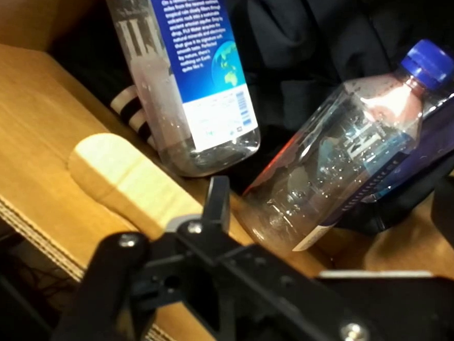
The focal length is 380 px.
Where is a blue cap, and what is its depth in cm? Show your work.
Position in the image: (427, 63)
Edge pixels: (411, 48), (447, 79)
Apparent size = √((447 − 411)² + (79 − 48)²) = 48 px
Physical size ≈ 3.1 cm
Depth = focal length × physical size / apparent size = 380 × 3.1 / 48 = 24.5 cm
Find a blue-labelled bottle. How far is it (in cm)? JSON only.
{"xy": [168, 14], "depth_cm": 22.7}
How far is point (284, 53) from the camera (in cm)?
27.7
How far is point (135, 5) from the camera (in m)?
0.23
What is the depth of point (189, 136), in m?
0.25
